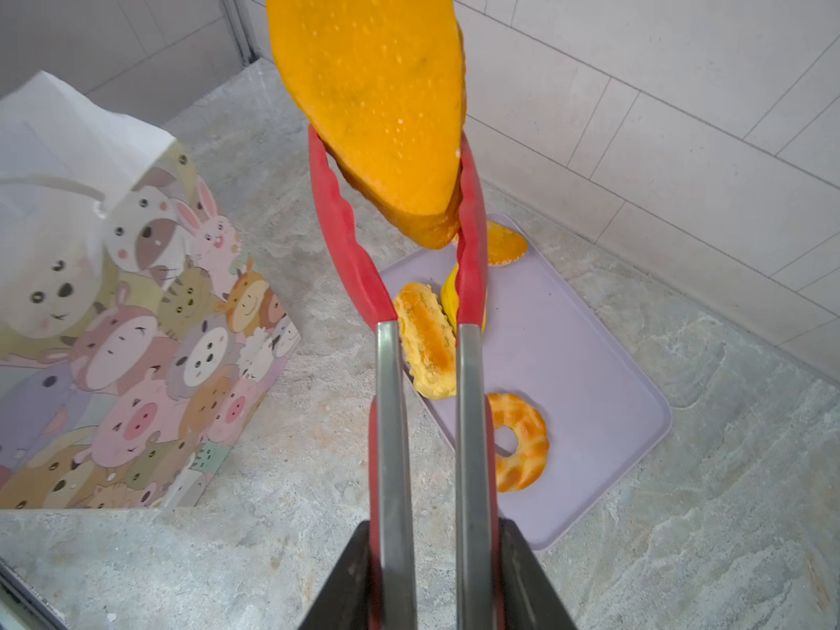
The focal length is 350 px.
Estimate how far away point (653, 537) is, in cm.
40.8
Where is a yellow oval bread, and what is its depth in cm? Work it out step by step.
Pixel: (427, 333)
Edge pixels: (415, 282), (441, 399)
Span in pixels = √((441 - 415)² + (399 - 282)²) = 120 px
True span ≈ 14.1 cm
Depth = focal length · true span / span in pixels = 350 · 14.1 / 120 = 41.1 cm
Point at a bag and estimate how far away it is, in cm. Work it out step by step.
Pixel: (126, 337)
Edge pixels: (124, 115), (124, 506)
Span in pixels = 506 - 115 = 391 px
True span ≈ 26.0 cm
Depth = focal length · true span / span in pixels = 350 · 26.0 / 391 = 23.3 cm
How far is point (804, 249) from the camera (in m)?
0.438
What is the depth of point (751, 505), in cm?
43.3
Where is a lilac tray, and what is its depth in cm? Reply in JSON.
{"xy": [556, 359], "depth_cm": 47.8}
